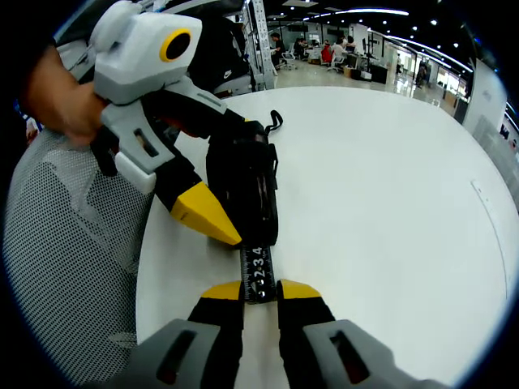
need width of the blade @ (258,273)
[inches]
0.8 in

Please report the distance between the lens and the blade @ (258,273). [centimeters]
10.8 cm

